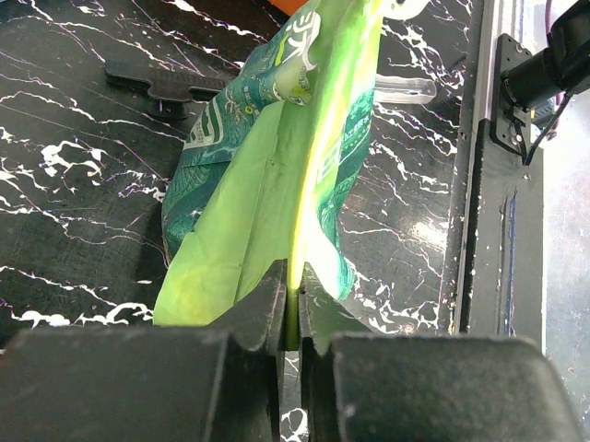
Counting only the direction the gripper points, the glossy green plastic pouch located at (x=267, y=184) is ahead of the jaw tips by 2 in.
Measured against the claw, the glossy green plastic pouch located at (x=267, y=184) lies left.
